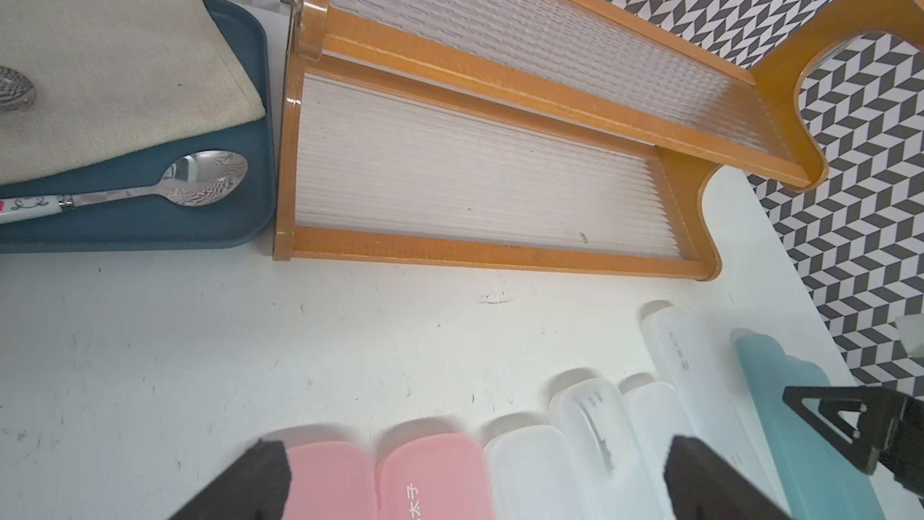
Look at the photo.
[request] What three-part shift, in the hand's frame, reaches the beige cloth located at (67, 75) in cm? Roughly is fine.
[reply] left: 26 cm; up: 5 cm; forward: 22 cm
[request] Approach-axis distance from fingertips to the dark blue tray located at (130, 225), please. Measure in cm. Roughly is fine.
[reply] 16 cm
[request] what sideways move puts the gripper in line with the dark blue tray located at (130, 225) in cm? Roughly is fine.
[reply] left: 21 cm
